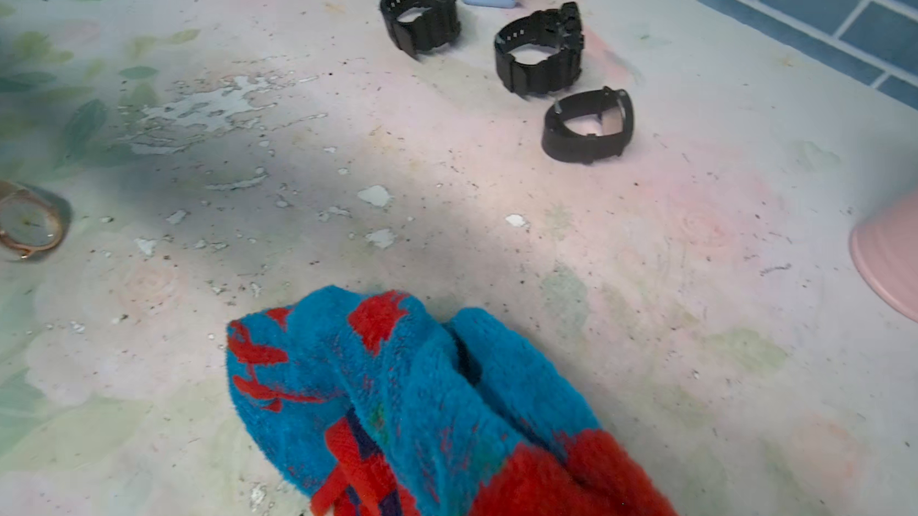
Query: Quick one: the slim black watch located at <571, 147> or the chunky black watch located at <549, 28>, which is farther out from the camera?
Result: In this photo, of the chunky black watch located at <549, 28> and the slim black watch located at <571, 147>, the more distant one is the chunky black watch.
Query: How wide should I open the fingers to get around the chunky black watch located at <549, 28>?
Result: For the chunky black watch located at <549, 28>, the width is 7 cm.
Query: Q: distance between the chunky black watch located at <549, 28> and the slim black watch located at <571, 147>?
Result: Going straight from the chunky black watch located at <549, 28> to the slim black watch located at <571, 147> covers 13 cm.
